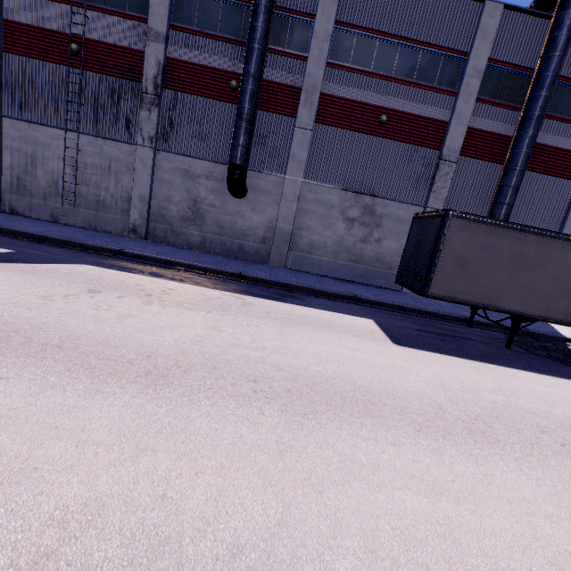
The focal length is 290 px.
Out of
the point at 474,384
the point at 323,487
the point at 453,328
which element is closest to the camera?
the point at 323,487

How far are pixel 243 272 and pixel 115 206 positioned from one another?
9275mm

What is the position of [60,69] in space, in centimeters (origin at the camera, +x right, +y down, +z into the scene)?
(-1145, -1099, 1451)

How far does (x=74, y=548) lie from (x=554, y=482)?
17.4 feet

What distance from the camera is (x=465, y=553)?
254cm

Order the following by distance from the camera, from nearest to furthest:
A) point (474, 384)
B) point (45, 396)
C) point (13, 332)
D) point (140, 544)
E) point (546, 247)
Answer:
point (140, 544)
point (45, 396)
point (13, 332)
point (474, 384)
point (546, 247)

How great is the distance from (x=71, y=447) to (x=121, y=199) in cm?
1607

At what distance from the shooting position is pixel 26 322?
4969mm

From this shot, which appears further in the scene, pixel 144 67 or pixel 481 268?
pixel 144 67

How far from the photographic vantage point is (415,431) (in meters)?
4.16

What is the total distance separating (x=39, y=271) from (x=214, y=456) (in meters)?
7.96

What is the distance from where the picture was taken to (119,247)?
1230 centimetres

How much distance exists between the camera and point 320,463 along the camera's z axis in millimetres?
3217

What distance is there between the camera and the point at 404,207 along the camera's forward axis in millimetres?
16062

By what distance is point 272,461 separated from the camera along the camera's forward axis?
10.2 feet

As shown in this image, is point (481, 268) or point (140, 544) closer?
point (140, 544)

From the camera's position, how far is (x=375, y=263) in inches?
657

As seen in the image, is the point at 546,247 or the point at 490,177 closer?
the point at 546,247

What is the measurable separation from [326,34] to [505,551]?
18864 mm

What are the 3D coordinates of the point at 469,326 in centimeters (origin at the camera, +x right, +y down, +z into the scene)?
(775, 171, 1202)

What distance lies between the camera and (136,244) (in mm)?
13859

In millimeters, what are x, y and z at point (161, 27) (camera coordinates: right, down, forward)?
(-6070, -12687, 14023)

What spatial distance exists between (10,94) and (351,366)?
21261 mm
